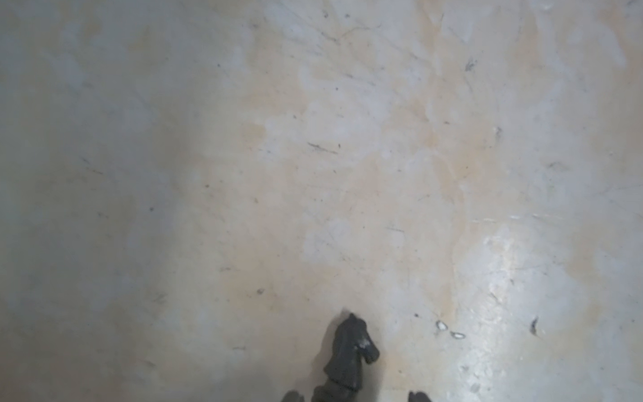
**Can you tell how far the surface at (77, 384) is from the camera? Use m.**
0.104m

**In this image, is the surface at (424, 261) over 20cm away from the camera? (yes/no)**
No

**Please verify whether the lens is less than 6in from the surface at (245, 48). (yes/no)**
Yes

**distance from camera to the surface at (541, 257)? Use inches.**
4.2in

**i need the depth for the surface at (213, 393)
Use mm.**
103mm

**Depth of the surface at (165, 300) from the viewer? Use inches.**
4.2in

